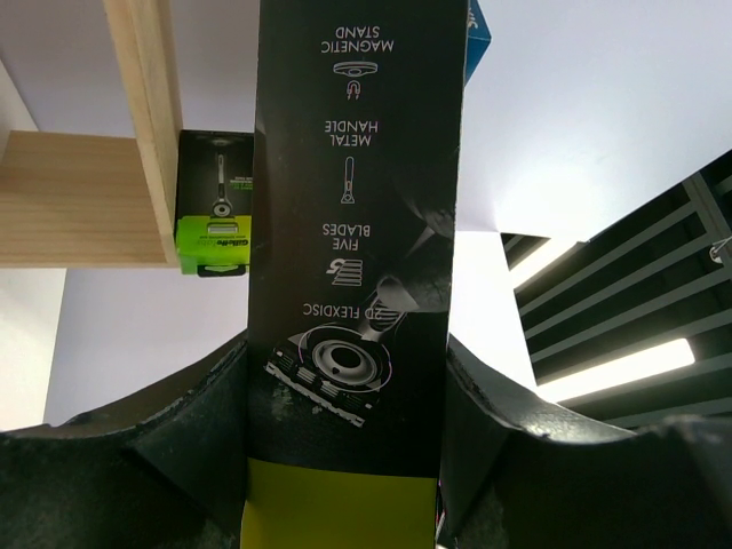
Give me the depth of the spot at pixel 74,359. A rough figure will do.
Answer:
76 cm
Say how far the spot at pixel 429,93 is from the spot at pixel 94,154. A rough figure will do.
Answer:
62 cm
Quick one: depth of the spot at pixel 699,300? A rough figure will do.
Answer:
178 cm
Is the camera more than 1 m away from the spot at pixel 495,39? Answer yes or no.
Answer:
No
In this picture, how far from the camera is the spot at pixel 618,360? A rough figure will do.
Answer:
208 cm
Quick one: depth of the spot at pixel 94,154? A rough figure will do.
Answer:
59 cm
